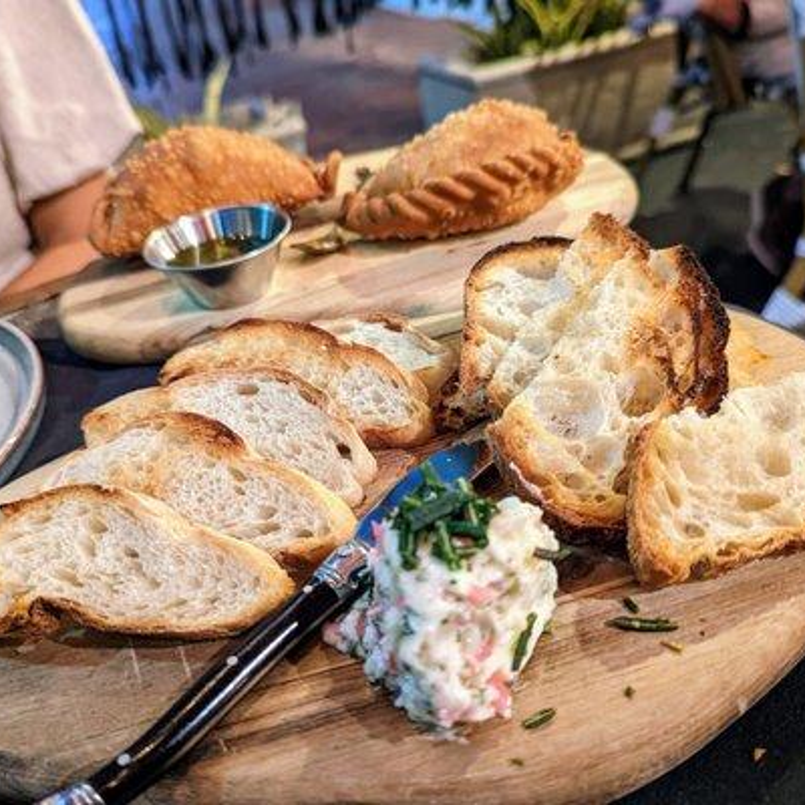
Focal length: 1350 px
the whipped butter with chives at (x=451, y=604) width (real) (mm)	50
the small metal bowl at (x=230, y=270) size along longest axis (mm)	64
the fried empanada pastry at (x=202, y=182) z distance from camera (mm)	660
